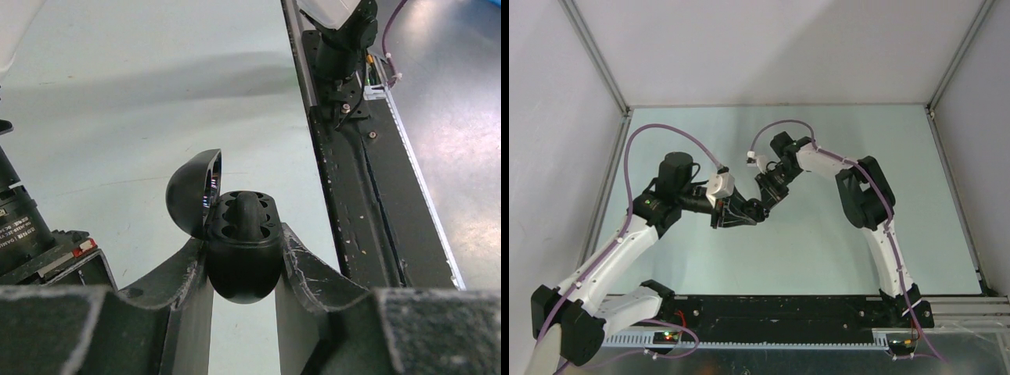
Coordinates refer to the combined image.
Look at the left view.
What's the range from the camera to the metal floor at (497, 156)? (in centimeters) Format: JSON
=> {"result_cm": 46.4}
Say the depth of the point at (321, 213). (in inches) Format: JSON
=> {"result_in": 16.4}
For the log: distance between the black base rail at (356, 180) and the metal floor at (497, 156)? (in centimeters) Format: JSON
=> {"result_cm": 21.1}
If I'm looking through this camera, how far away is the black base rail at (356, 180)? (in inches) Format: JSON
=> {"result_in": 17.3}
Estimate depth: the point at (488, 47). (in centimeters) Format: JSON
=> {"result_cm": 58.0}
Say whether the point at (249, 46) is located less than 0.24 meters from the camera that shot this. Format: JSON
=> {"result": false}
